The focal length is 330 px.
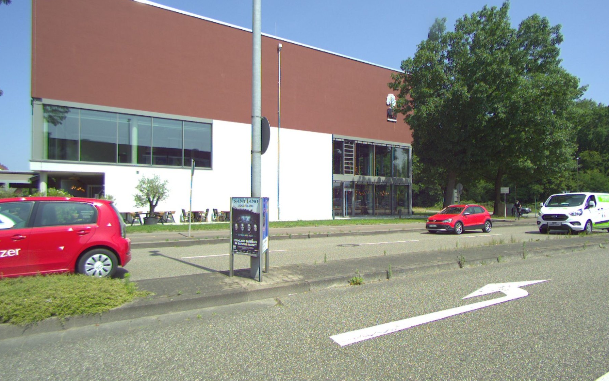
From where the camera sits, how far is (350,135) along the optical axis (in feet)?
102

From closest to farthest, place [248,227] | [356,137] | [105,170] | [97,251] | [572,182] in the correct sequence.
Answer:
[248,227], [97,251], [105,170], [356,137], [572,182]

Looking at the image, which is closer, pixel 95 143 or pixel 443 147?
pixel 443 147

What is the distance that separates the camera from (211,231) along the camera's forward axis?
47.8 ft

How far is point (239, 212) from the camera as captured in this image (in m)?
5.34

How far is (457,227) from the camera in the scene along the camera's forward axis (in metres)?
16.9

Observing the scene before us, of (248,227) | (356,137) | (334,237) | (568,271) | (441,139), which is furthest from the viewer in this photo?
(356,137)

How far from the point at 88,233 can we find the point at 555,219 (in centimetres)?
1927

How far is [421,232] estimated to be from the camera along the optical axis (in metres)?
15.9

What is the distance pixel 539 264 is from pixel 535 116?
2214 cm

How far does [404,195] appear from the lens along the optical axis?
35.1 metres

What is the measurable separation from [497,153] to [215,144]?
75.6 feet

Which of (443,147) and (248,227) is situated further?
(443,147)

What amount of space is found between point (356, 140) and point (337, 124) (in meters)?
2.51

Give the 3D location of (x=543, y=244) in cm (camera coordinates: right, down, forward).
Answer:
(656, 142, 918)

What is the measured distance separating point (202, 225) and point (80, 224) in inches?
416

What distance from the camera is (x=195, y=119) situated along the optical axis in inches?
949

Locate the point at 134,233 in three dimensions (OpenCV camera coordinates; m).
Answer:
(-3.06, 0.75, 6.00)

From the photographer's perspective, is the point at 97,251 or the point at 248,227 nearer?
the point at 248,227

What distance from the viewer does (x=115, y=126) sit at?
70.6 feet

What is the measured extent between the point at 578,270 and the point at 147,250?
837cm

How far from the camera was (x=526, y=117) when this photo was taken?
946 inches

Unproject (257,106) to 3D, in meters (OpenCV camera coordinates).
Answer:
(-0.75, -1.29, 5.35)
